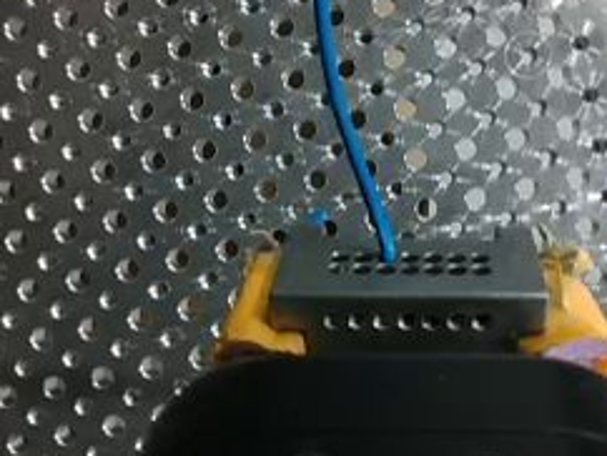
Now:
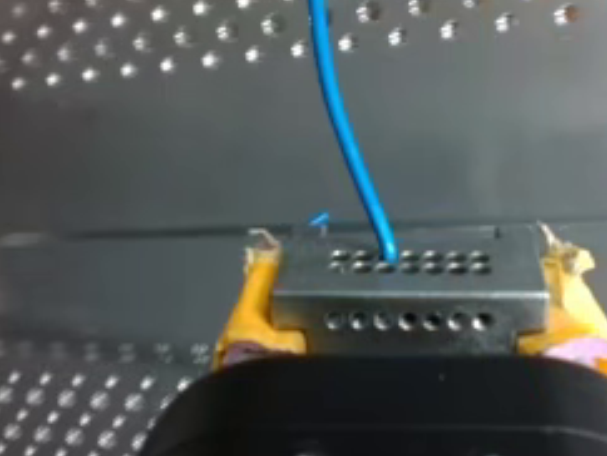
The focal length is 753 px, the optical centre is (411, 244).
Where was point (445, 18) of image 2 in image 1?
out of view
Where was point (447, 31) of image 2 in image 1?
out of view
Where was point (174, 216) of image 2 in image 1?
out of view
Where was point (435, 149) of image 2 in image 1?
out of view
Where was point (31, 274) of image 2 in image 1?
out of view
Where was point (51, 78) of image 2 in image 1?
out of view
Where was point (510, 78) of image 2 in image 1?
out of view
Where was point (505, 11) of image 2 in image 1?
out of view
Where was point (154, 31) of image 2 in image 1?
out of view
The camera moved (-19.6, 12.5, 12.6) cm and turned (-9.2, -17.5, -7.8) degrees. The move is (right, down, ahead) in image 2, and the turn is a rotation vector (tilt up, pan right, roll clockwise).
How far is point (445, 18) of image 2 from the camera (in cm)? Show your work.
Match in image 1: out of view, so can't triangulate
Depth ≈ 29.3 cm
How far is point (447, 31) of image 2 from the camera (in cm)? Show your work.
Match in image 1: out of view, so can't triangulate
Depth ≈ 29.4 cm
